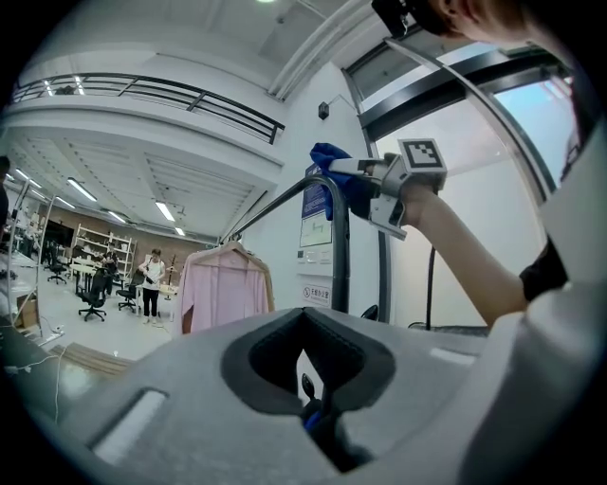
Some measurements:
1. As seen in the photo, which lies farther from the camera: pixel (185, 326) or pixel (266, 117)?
pixel (266, 117)
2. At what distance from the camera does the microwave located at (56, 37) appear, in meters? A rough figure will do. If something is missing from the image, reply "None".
None
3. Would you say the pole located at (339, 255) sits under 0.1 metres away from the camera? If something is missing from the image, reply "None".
Nope
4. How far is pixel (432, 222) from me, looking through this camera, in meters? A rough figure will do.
0.17
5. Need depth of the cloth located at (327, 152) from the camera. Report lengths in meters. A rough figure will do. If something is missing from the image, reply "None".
0.25
